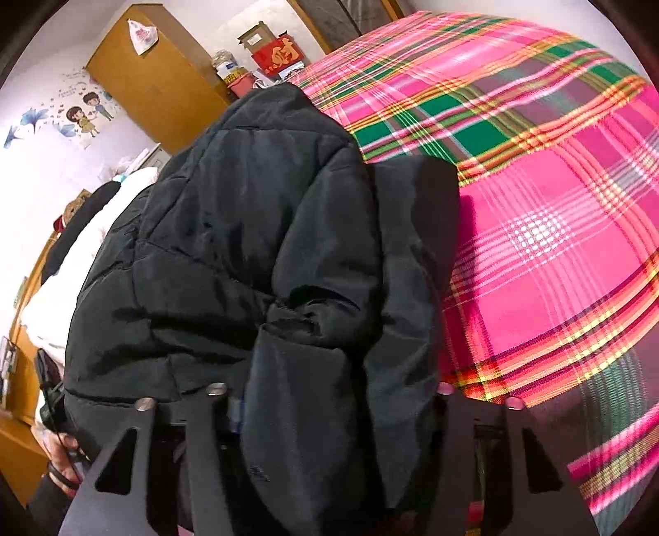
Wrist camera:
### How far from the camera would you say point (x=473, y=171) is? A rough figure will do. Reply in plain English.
The camera is 0.14 metres from point (x=473, y=171).

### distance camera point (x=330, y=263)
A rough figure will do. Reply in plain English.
I'd say 0.09 metres.

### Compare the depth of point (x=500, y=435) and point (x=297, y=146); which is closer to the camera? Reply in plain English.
Pretty sure it's point (x=500, y=435).

